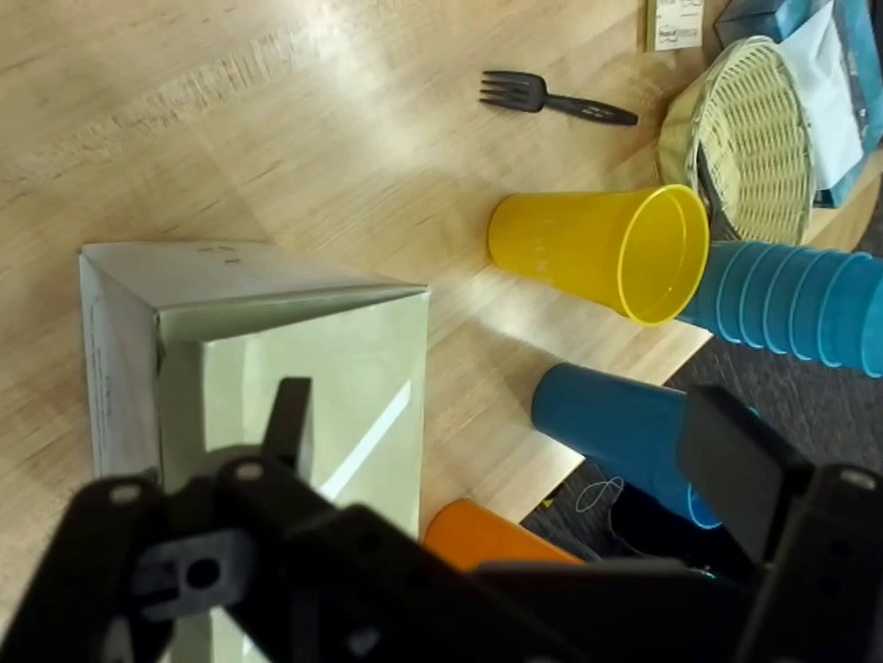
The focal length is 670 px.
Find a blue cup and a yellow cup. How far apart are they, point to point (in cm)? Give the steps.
Blue cup: at (613, 415), depth ≈ 50.0 cm
Yellow cup: at (609, 245), depth ≈ 39.4 cm
Difference in the image plane ≈ 12.0 cm
Depth difference = 50.0 - 39.4 = 10.6 cm
Distance = √(difference in the image plane² + depth difference²) = √(12.0² + 10.6²) = 16.0 cm
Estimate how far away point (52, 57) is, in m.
0.32
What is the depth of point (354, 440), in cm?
26.0
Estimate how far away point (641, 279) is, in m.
0.44
